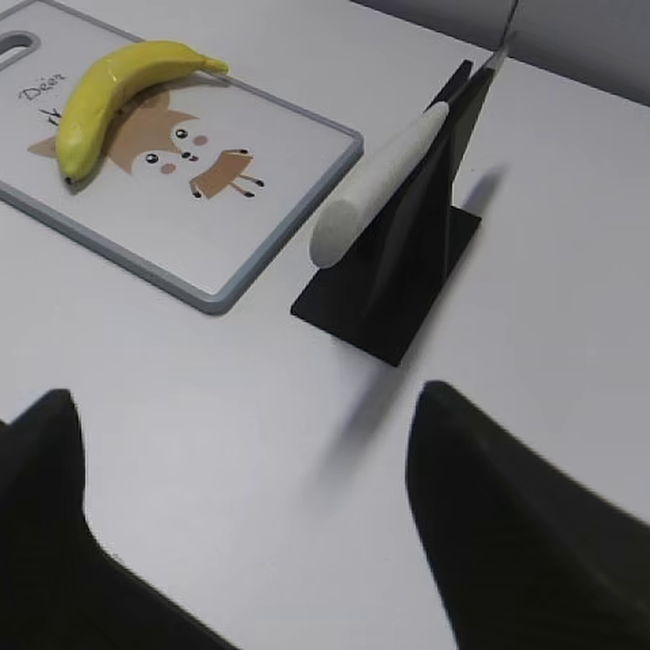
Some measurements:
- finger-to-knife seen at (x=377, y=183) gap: 20 cm
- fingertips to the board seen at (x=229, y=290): 31 cm
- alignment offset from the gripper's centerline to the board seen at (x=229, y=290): 1 cm left / 10 cm down
